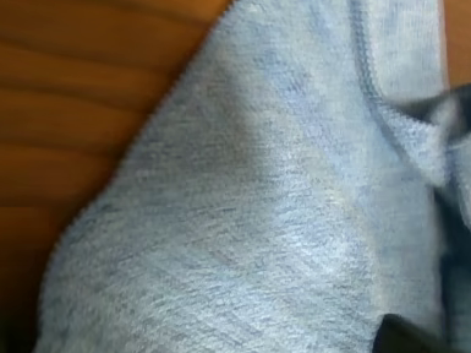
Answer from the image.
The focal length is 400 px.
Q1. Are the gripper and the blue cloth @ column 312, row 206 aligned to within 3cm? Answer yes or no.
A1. no

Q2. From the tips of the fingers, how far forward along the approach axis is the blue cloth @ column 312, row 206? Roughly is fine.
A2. 7cm or so.

